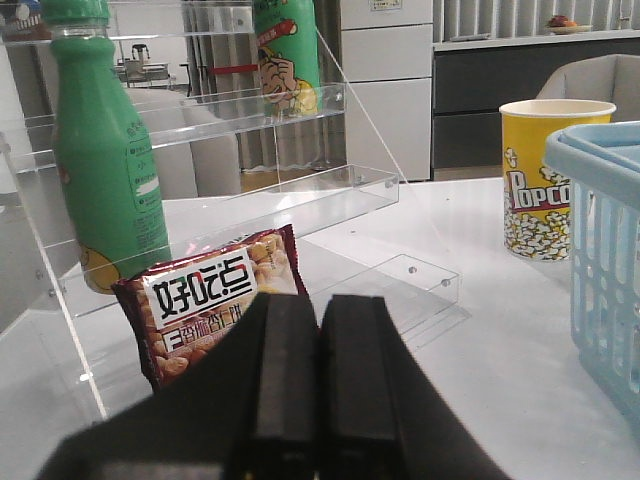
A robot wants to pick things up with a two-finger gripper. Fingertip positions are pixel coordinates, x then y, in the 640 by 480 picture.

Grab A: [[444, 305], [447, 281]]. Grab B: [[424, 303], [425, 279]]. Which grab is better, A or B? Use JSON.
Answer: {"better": "A", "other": "misses"}

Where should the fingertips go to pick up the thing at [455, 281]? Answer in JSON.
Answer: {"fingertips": [[437, 299], [464, 289]]}

